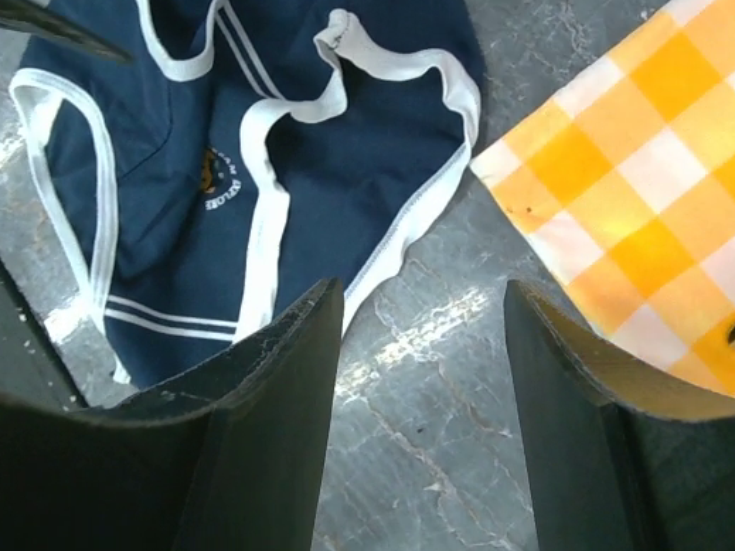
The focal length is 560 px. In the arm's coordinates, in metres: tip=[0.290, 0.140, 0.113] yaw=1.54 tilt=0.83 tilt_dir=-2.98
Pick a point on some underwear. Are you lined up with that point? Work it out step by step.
Underwear: pixel (283, 135)
Spot straight below the gripper: (471, 254)
Offset right in the image ≈ -0.085 m
Offset up in the image ≈ 0.054 m
Image right, in the arm's axes = (cos(yaw), sin(yaw)) = (cos(1.54), sin(1.54)) = (0.031, 1.000)
Image up, in the arm's axes = (-sin(yaw), cos(yaw)) = (-1.000, 0.031)
Move = offset right · image right + offset up · image up = -0.085 · (0.031, 1.000) + 0.054 · (-1.000, 0.031) = (-0.057, -0.083) m
Goal = tip + move = (0.290, 0.140) + (-0.057, -0.083) = (0.233, 0.057) m
Distance to move = √((-0.057)² + (-0.083)²) = 0.101 m
Lined up (within 0.02 m)? 0.101 ≥ 0.02, so no
